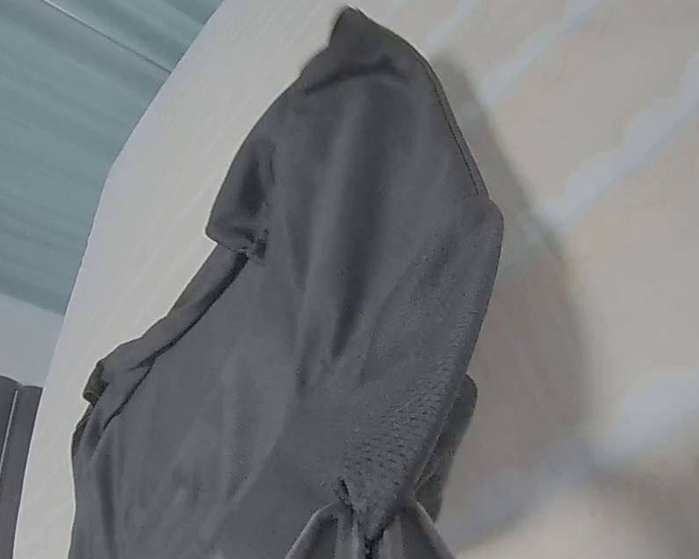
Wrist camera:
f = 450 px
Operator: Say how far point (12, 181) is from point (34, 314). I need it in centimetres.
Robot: 90 cm
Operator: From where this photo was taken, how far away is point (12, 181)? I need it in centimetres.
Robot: 170 cm
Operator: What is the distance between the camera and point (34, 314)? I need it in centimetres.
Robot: 227 cm
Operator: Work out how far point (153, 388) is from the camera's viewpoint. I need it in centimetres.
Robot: 37 cm
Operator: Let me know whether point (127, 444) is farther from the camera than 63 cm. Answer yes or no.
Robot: no
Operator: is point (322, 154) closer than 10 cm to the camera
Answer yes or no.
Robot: no
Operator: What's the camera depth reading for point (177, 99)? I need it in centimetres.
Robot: 90 cm
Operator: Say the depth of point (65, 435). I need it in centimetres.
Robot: 60 cm
